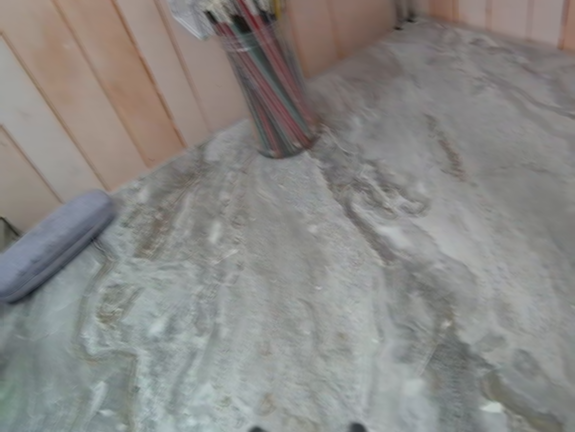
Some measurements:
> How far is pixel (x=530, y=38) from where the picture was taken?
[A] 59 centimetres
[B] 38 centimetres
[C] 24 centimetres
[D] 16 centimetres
A
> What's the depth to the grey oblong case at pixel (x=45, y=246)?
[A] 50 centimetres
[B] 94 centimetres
A
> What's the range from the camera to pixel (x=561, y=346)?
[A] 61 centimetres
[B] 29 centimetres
B
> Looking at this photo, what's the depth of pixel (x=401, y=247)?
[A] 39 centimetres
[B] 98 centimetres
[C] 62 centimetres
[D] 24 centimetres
A
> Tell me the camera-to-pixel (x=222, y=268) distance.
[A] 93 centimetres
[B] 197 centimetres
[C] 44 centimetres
C
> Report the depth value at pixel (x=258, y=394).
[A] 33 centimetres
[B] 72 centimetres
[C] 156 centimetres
A
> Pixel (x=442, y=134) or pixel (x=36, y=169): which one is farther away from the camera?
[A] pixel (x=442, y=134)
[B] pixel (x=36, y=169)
B
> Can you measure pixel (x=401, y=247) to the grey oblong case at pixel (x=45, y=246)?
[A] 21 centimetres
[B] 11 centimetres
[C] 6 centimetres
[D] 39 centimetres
D
